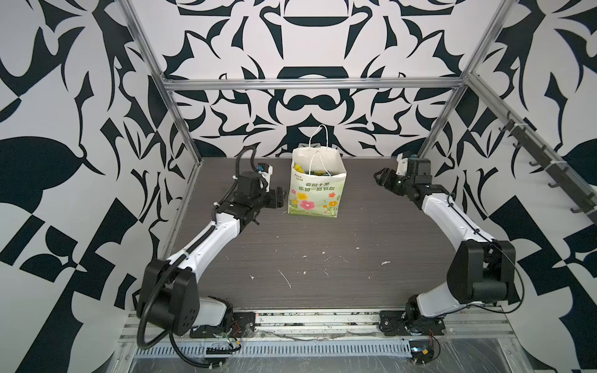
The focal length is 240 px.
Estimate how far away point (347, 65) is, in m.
0.913
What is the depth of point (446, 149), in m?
1.063
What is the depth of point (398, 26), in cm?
80.9
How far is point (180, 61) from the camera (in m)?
0.902
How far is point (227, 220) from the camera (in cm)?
57.3
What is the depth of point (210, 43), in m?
0.849
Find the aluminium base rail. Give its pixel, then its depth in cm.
(489, 323), 76.5 cm
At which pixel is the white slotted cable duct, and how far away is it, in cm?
(395, 347), 71.7 cm
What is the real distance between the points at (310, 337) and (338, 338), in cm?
8.5
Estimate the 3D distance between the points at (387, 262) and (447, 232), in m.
0.395
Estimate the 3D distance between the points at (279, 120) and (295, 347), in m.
0.898
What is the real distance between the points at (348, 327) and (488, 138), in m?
0.809
